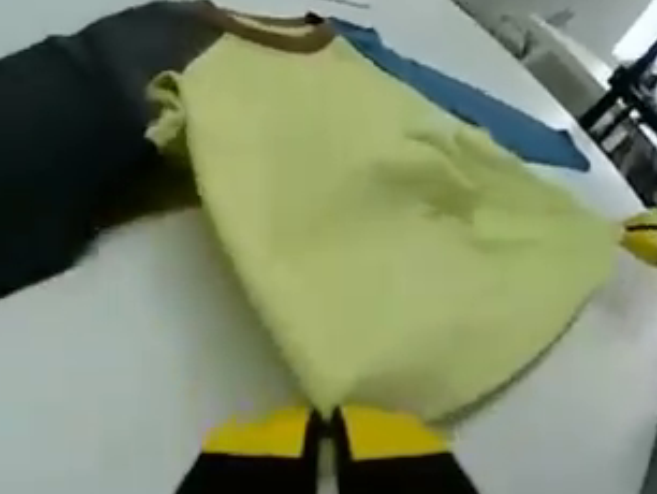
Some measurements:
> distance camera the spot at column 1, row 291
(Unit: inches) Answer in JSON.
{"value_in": 5.4}
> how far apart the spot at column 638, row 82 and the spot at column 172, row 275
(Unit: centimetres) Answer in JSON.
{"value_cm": 104.5}
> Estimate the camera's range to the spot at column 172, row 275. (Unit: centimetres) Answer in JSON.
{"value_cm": 18.2}
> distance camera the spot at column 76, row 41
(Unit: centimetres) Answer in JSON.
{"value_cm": 22.3}
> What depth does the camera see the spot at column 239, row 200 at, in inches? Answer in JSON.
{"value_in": 7.5}
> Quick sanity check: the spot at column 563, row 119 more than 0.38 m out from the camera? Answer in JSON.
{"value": true}
